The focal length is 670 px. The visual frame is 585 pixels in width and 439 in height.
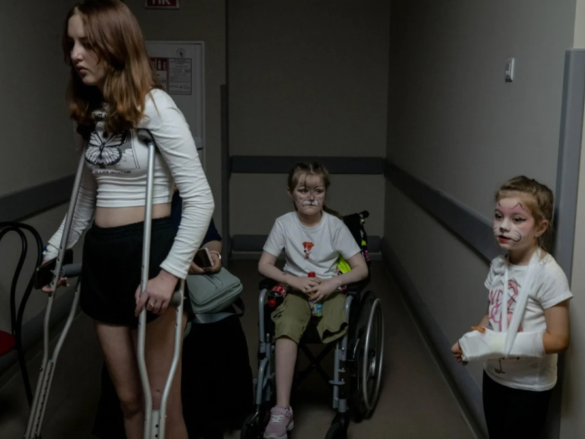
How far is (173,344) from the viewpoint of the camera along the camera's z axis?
1859 mm

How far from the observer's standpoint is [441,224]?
11.4 ft

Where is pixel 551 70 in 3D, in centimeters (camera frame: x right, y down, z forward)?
(77, -44, 196)

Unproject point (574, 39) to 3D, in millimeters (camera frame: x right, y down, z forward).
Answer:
(764, -489, 1795)

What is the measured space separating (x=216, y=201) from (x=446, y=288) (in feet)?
7.86

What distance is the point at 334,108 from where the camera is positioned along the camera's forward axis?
5.77m

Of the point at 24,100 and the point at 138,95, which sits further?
the point at 24,100

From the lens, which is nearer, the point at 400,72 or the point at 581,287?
the point at 581,287

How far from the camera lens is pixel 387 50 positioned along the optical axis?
5.68 meters

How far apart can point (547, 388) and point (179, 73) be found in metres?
3.84

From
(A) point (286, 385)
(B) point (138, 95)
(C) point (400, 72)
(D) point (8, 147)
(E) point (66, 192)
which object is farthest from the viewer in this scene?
(C) point (400, 72)

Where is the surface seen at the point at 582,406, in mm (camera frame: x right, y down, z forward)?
(825, 530, 1882)

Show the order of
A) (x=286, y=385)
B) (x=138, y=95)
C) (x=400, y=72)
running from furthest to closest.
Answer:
1. (x=400, y=72)
2. (x=286, y=385)
3. (x=138, y=95)

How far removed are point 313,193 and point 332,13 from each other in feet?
10.8

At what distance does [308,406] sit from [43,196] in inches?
74.3

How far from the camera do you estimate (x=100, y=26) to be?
1.61 m

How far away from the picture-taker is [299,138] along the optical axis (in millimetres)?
5808

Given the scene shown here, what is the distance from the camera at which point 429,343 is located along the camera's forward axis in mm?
3745

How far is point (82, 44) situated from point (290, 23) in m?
4.23

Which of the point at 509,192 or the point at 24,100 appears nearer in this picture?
the point at 509,192

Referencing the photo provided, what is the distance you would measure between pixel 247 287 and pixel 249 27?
224 cm

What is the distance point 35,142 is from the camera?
367 cm

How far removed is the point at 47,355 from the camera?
1.93m
